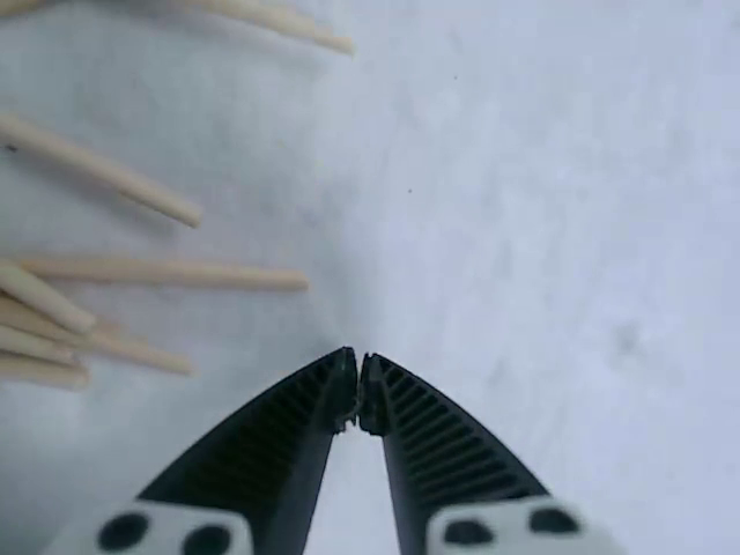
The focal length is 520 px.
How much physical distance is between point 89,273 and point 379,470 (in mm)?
88

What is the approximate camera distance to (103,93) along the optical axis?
11.6 cm

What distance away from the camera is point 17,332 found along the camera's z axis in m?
0.123

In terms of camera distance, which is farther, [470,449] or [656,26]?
[656,26]

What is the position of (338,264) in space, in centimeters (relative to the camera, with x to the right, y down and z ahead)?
(-1.1, -0.3, 13.0)

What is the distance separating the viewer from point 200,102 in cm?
11.9

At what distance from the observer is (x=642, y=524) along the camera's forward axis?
0.508 feet

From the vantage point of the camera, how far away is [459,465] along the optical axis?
0.090 meters

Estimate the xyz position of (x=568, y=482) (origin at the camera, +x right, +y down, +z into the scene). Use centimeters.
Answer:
(5.3, 5.8, 14.9)

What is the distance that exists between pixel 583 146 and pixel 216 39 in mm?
91

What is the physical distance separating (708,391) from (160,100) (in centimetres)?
16.4

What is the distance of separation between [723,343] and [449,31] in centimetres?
11.4

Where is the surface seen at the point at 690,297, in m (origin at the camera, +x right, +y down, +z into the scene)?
(0.085, 0.005, 0.144)

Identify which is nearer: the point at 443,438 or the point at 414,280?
the point at 443,438

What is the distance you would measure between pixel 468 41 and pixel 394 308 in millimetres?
67

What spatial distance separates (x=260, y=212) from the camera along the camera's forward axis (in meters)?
0.126

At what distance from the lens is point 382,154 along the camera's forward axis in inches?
4.99

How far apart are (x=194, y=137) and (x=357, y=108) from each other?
3.8 cm

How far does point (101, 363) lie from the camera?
0.419ft

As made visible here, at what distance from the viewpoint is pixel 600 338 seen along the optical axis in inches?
5.62
